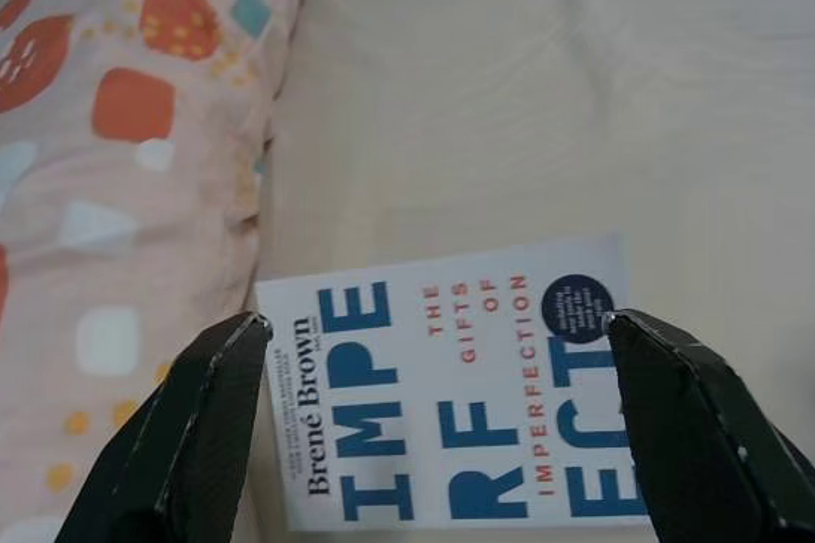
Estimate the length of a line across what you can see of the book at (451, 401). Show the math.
Real size ≈ 14.5 cm
Opposite edges: (440, 259), (461, 530)
Size in pixels = √((461 - 440)² + (530 - 259)²) = 272 px
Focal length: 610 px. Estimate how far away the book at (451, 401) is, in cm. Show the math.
Depth = focal length × real size / size in pixels = 610 × 14.5 / 272 = 32.5 cm
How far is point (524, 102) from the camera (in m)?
0.45
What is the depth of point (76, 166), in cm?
36.2
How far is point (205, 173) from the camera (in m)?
0.39
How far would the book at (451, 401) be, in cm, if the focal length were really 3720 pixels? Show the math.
Depth = focal length × real size / size in pixels = 3720 × 14.5 / 272 = 198.3 cm
